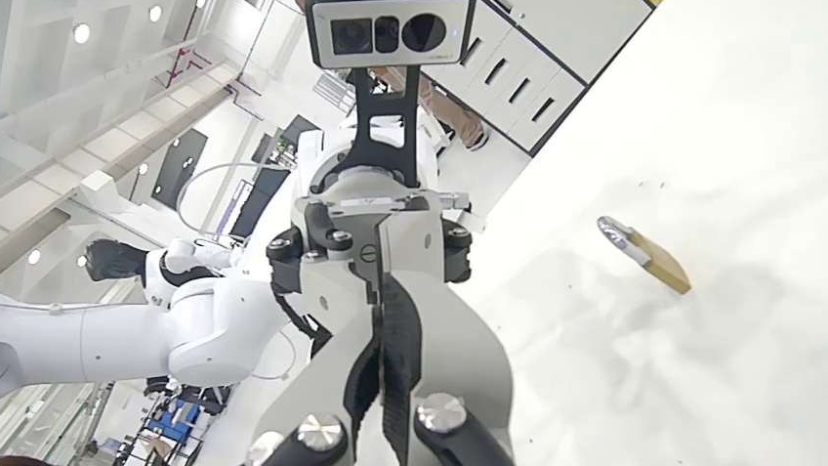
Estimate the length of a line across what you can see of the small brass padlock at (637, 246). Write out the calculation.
Actual size: about 6.9 cm
Endpoints: (599, 217), (690, 287)
Apparent size = sqrt((690 - 599)^2 + (287 - 217)^2) = 115 px
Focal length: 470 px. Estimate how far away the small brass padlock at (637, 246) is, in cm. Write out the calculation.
Depth = focal length * actual size / apparent size = 470 * 6.9 / 115 = 28.2 cm
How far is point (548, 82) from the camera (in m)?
1.77
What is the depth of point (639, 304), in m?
0.31
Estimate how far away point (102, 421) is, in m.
5.12
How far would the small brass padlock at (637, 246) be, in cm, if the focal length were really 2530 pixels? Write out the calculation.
Depth = focal length * actual size / apparent size = 2530 * 6.9 / 115 = 151.8 cm
